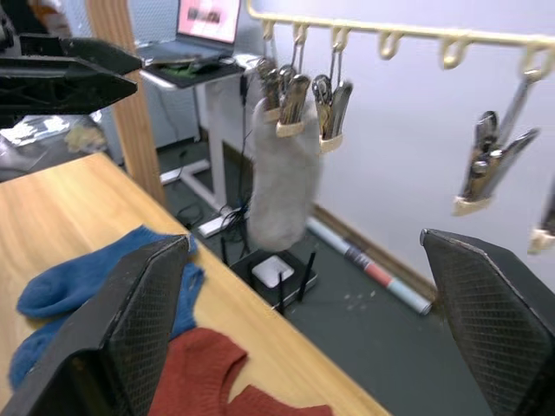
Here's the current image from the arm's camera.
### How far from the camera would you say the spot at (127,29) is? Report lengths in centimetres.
41.7

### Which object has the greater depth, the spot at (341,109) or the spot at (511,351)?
spot at (341,109)

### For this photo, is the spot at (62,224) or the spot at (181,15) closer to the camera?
spot at (62,224)

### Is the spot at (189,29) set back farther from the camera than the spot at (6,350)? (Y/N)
Y

